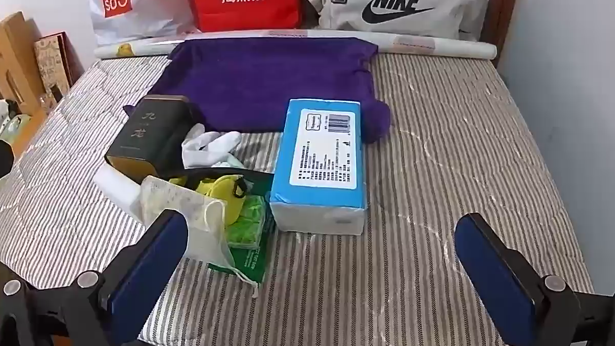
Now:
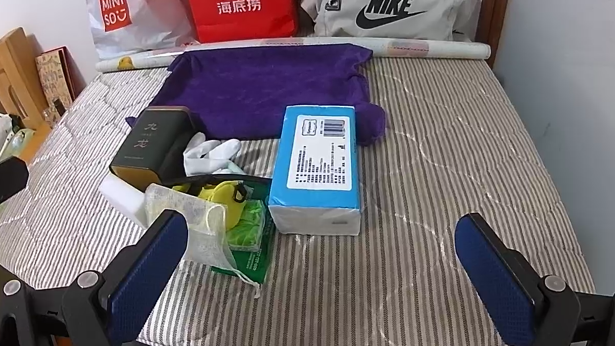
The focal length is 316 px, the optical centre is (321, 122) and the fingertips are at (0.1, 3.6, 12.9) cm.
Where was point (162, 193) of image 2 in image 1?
[159, 186]
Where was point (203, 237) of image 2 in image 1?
[201, 234]
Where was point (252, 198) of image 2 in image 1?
[252, 194]
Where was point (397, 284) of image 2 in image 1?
[400, 287]
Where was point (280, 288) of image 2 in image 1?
[279, 288]
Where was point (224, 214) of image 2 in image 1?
[224, 210]
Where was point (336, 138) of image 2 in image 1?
[341, 134]
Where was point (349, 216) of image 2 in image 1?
[352, 216]
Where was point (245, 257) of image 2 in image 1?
[243, 254]
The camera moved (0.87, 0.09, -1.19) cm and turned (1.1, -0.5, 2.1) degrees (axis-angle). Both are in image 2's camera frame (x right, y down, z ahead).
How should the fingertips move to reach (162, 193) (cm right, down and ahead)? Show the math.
Same point in image 1: (159, 186)
Lens distortion: too large to triangulate
Estimated depth ≈ 28.7 cm
Right of the camera ≈ -16.2 cm
Down from the camera ≈ 7.2 cm
From the fingertips = (right, down, depth) - fingertips = (-16.2, 7.2, 28.7) - (0.1, 3.6, 12.9) = (-16.3, 3.6, 15.8) cm
Is that point where the fingertips would close? no
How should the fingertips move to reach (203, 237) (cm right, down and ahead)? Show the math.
Same point in image 1: (201, 234)
Lens distortion: too large to triangulate
Estimated depth ≈ 26.2 cm
Right of the camera ≈ -10.9 cm
Down from the camera ≈ 10.5 cm
From the fingertips = (right, down, depth) - fingertips = (-10.9, 10.5, 26.2) - (0.1, 3.6, 12.9) = (-11.0, 6.9, 13.3) cm
Is that point where the fingertips would close? no
